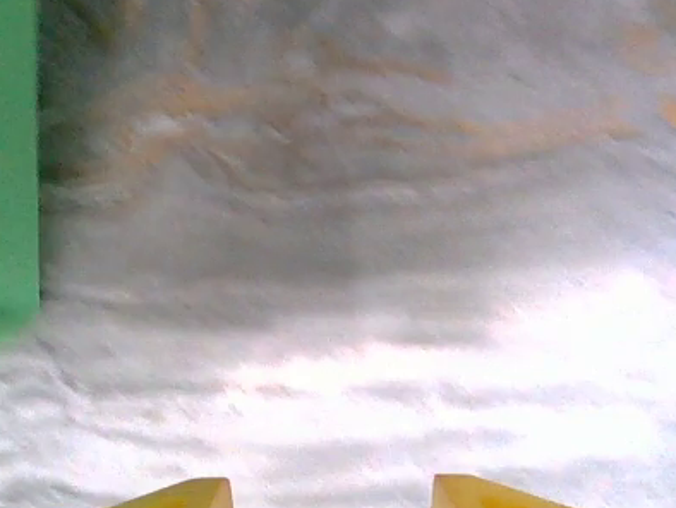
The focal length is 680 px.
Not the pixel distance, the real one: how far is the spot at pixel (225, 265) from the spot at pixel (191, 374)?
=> My estimate is 2.2 cm.
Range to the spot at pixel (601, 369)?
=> Close to 11.9 cm.
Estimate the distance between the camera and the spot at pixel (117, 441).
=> Somewhere near 12.4 cm.
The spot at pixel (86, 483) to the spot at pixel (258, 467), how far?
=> roughly 3.4 cm
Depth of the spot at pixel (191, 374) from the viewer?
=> I'd estimate 11.9 cm.
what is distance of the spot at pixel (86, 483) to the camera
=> Maybe 12.8 cm.
